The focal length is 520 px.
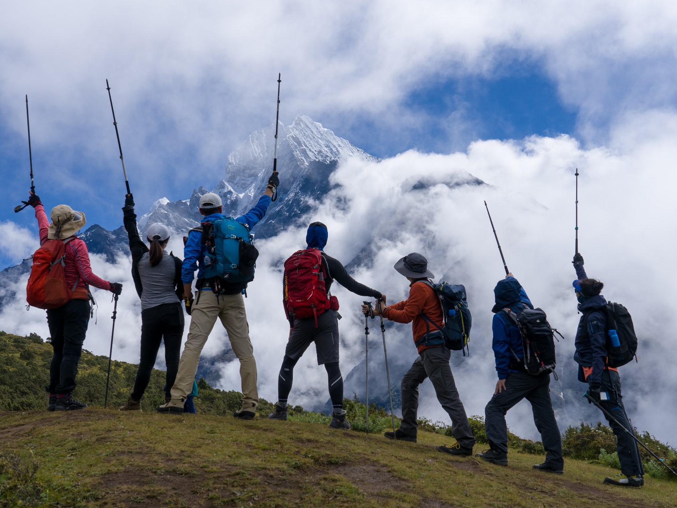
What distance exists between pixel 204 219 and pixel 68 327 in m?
2.21

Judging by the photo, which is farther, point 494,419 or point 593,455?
point 593,455

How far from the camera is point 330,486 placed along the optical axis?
4289 millimetres

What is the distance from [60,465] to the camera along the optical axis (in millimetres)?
4400

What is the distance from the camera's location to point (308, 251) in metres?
7.10

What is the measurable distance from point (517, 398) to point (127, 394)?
414 inches

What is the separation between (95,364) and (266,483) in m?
15.1

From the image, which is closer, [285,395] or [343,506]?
[343,506]

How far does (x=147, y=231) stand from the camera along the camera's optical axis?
7.39 metres

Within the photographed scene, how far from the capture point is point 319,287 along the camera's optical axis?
6.96m

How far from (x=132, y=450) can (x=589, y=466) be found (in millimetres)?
7364

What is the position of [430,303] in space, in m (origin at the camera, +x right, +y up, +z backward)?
(1.25, -0.67, -7.03)

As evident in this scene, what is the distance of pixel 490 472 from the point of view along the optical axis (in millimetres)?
5661

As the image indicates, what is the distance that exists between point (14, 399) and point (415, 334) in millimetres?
8401

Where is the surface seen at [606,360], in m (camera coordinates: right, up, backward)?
(3.44, -1.37, -6.57)

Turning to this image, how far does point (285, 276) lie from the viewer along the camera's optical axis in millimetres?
7268

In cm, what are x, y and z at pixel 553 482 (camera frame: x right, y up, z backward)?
(241, -256, -577)

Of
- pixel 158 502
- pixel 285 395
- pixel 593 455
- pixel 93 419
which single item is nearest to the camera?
pixel 158 502

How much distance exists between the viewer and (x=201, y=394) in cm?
1311

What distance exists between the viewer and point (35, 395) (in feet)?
38.4

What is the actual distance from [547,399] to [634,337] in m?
1.39

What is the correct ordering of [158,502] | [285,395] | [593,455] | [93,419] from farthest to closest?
[593,455] → [285,395] → [93,419] → [158,502]

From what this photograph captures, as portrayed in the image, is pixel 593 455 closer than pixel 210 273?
No
